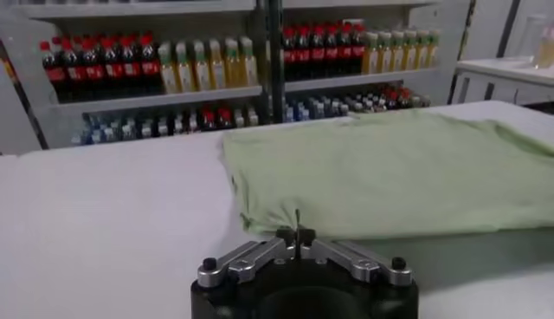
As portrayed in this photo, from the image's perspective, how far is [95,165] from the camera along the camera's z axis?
52.8cm

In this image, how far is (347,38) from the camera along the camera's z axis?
1.363 metres

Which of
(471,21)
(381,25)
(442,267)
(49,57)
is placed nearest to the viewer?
(442,267)

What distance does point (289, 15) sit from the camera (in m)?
1.494

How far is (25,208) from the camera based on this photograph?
0.418 m

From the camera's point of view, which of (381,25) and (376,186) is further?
(381,25)

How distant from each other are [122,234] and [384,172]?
1.307ft

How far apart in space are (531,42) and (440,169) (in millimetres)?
1299

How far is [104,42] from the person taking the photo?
1145 millimetres

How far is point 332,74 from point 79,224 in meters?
1.284

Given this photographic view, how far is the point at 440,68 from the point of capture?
1.516 meters

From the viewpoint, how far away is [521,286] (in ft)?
0.930

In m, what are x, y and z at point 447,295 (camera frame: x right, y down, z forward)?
(0.166, 0.128, 0.277)

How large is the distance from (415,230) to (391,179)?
0.425 feet

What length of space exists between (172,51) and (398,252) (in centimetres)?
127.9

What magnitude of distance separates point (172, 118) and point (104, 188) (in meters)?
1.069

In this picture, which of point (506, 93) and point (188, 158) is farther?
point (506, 93)

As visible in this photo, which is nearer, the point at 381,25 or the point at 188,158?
the point at 188,158

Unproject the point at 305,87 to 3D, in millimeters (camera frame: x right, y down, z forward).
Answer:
(135, -370, 1375)

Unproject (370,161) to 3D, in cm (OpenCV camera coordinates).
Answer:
(16.6, -0.4, 50.4)

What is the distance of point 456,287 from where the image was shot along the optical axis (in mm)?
284

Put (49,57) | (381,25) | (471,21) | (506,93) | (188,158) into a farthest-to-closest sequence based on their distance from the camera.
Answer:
(506,93) > (381,25) > (471,21) > (49,57) > (188,158)

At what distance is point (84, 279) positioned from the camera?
12.08 inches
